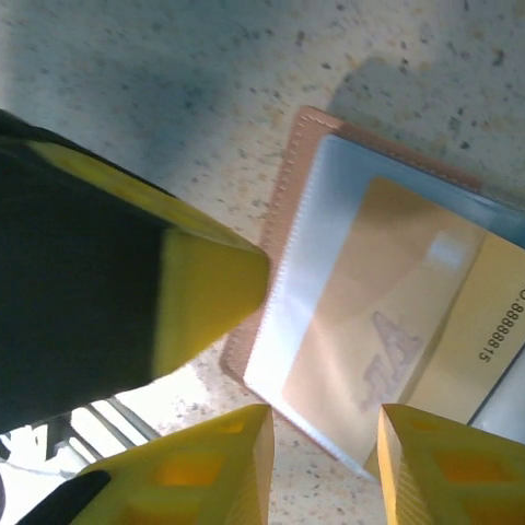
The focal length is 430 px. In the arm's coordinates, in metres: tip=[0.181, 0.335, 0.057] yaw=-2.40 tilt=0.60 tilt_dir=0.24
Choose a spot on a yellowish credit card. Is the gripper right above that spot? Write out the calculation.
Yellowish credit card: pixel (405, 328)
Going straight down, the gripper lands at: (390, 366)
Gap right in the image: about 0.004 m
Gap up in the image: about 0.012 m
Image right, in the arm's axes = (cos(yaw), sin(yaw)) = (cos(-2.40), sin(-2.40)) = (-0.737, -0.675)
Image up, in the arm's axes = (-sin(yaw), cos(yaw)) = (0.675, -0.737)
Move = gap right * image right + gap up * image up = 0.004 * (-0.737, -0.675) + 0.012 * (0.675, -0.737) = (0.005, -0.012) m
New position = tip + move = (0.181, 0.335) + (0.005, -0.012) = (0.186, 0.323) m
Distance to move = sqrt(0.005^2 + (-0.012)^2) = 0.013 m
Lined up (within 0.02 m)? 0.013 < 0.02, so yes
